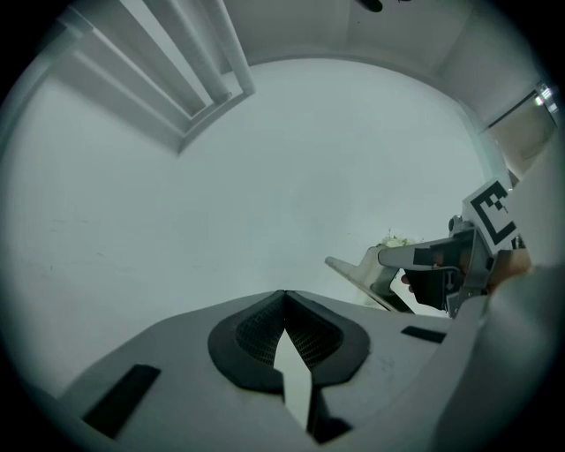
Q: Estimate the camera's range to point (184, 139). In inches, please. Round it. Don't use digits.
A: twenty-nine inches
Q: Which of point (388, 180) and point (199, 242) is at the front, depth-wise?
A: point (388, 180)
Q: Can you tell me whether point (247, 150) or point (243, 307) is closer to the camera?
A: point (243, 307)
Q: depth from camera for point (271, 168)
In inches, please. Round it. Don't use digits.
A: twenty-three inches
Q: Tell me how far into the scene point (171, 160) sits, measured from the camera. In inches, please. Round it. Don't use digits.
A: twenty-six inches
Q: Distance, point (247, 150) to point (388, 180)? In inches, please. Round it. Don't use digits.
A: twenty-eight inches
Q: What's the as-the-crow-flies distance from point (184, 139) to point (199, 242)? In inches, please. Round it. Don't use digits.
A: thirty inches
